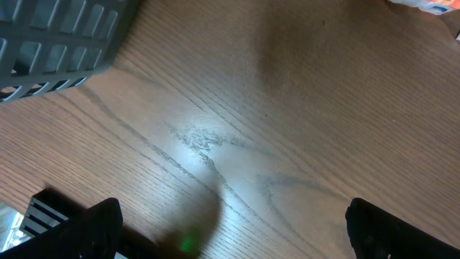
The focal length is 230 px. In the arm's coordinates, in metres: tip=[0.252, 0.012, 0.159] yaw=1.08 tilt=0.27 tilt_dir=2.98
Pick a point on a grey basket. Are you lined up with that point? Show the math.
Grey basket: pixel (62, 34)
Going straight down, the gripper lands at: (244, 130)
Error right in the image: about -0.122 m
Error up in the image: about 0.083 m
Image right, in the arm's axes = (cos(yaw), sin(yaw)) = (cos(1.08), sin(1.08)) = (0.471, 0.882)
Image up, in the arm's axes = (-sin(yaw), cos(yaw)) = (-0.882, 0.471)
Move = error right * image right + error up * image up = -0.122 * (0.471, 0.882) + 0.083 * (-0.882, 0.471) = (-0.131, -0.069) m
Goal = tip + move = (0.252, 0.012) + (-0.131, -0.069) = (0.121, -0.057) m
Length of the move = sqrt((-0.131)^2 + (-0.069)^2) = 0.148 m
Lined up (within 0.02 m)? 0.148 >= 0.02, so no
